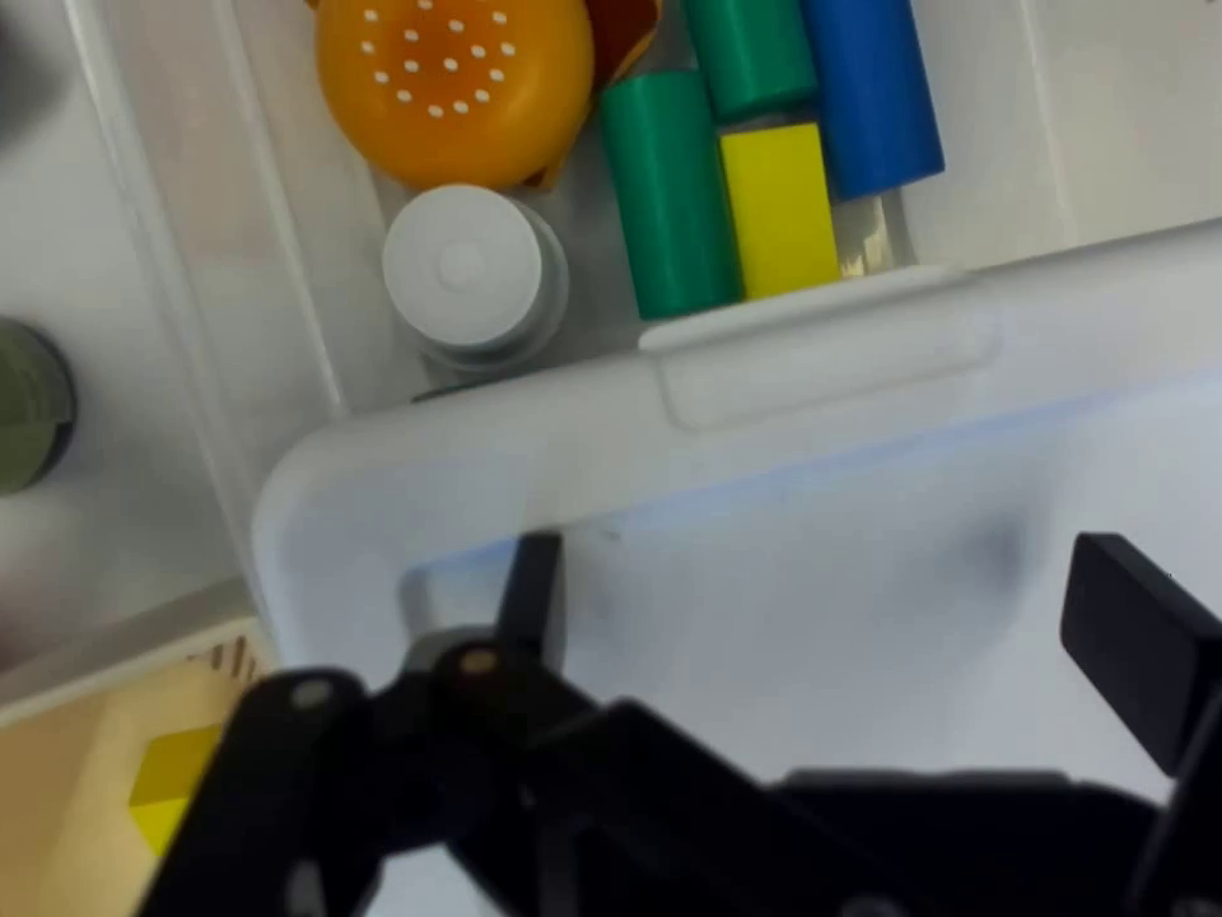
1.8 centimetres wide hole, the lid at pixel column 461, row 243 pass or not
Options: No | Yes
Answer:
No
